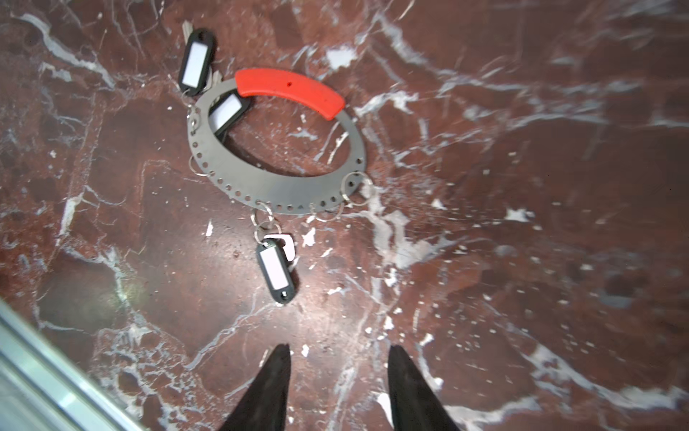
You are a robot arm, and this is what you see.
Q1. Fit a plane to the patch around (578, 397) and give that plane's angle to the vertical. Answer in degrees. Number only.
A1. 90

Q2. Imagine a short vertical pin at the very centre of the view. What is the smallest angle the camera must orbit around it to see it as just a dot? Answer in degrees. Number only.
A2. 8

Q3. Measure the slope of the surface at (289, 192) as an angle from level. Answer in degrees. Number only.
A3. 5

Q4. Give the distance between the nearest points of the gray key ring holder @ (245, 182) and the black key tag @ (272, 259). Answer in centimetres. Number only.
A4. 2.0

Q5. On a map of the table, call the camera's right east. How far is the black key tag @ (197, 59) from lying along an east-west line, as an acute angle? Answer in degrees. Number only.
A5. 70

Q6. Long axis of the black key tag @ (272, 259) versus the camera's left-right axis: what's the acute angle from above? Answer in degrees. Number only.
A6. 68

